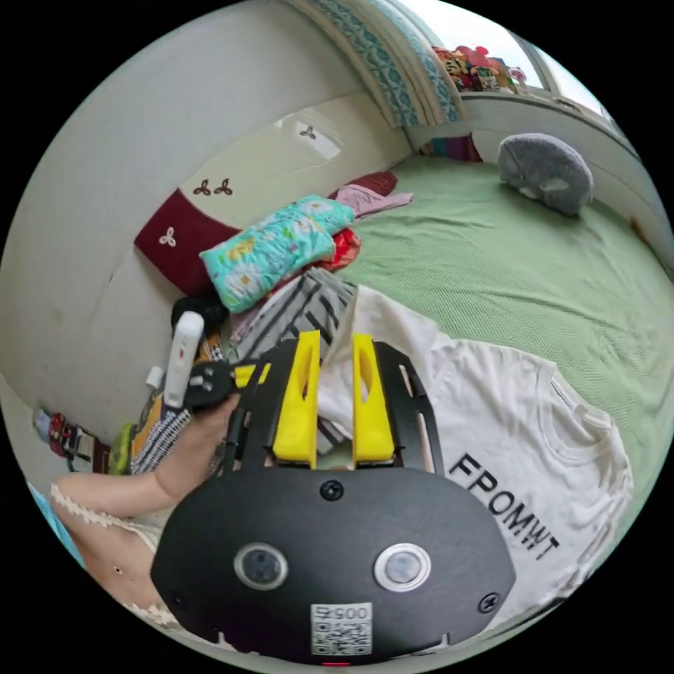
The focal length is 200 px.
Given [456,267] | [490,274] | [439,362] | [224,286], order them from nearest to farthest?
[439,362] < [490,274] < [456,267] < [224,286]

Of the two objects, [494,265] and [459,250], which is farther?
[459,250]

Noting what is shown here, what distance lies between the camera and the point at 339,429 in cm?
34.2

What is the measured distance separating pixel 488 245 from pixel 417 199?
0.52 m

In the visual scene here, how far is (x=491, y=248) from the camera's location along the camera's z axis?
18.30 inches

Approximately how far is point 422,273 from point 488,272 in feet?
0.64

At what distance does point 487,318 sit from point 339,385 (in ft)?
1.22

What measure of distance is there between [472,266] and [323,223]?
1.866ft

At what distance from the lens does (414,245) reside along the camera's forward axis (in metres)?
0.62

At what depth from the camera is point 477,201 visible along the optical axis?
60.2 centimetres

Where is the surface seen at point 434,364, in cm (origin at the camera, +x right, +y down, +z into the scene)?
(19.7, 4.8, 37.7)

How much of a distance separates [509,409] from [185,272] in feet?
4.47

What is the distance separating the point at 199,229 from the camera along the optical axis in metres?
0.78

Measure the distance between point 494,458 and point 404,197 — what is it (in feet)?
3.60

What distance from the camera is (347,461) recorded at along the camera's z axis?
0.38 metres

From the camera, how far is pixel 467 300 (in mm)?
422

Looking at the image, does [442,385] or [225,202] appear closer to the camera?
[442,385]

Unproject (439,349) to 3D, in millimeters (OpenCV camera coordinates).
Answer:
(214, 17, 387)

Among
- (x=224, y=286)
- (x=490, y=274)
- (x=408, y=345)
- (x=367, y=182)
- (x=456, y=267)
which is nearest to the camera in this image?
(x=408, y=345)

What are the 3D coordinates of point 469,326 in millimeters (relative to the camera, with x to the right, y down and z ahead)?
(299, -33, 392)

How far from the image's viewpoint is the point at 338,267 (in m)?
0.74

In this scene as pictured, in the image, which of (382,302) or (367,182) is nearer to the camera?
(382,302)

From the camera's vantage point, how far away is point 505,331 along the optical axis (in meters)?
0.34
